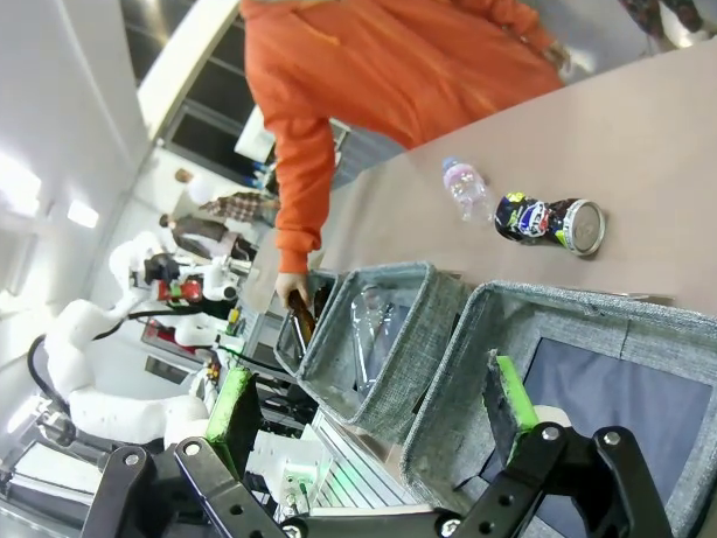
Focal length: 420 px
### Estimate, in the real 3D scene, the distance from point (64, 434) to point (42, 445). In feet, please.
About 9.0 feet apart.

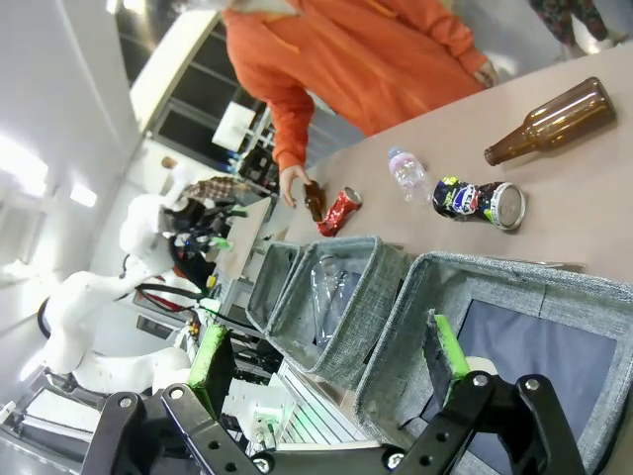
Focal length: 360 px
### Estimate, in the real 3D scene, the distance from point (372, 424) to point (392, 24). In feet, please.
About 2.7 feet apart.

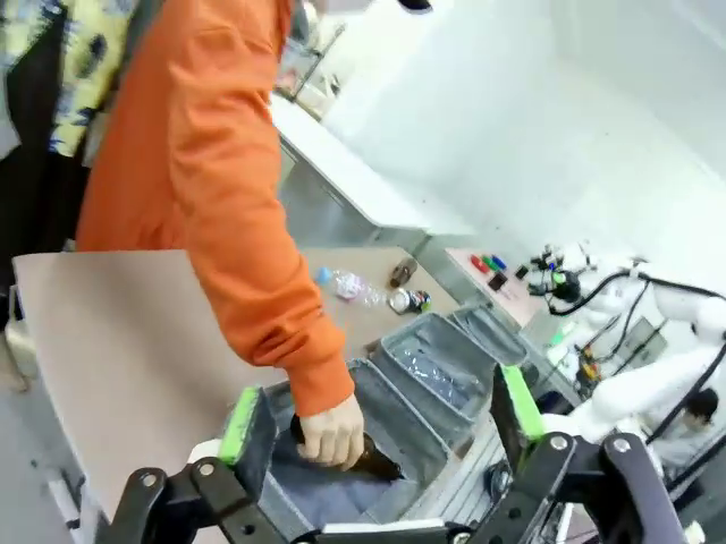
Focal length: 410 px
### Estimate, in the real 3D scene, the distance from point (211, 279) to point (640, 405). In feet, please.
About 3.2 feet apart.

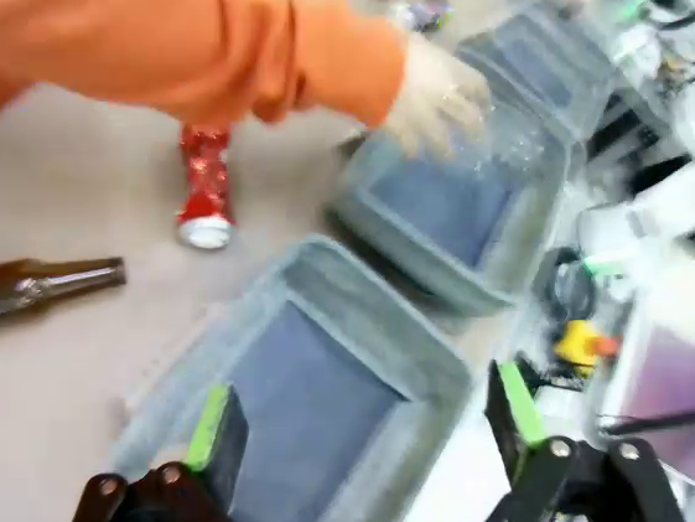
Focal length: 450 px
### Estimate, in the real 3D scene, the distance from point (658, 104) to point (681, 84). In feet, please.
About 1.4 feet apart.

